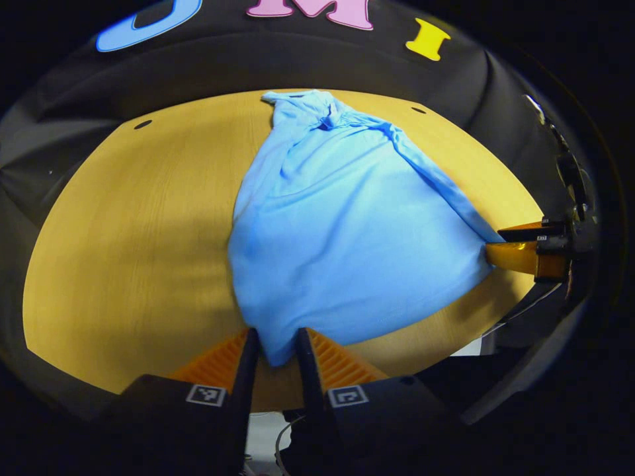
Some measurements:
Is the separation between the wooden tabletop at pixel <135, 251> and the camera under 30 centimeters? Answer in JSON.

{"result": true}

Is the separation between the light blue shirt at pixel <346, 231> and the camera under 40 centimeters? Answer in JSON.

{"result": true}

Is the separation between the point at <442, 262> and the camera under 8.2 centimeters? Answer in JSON.

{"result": false}

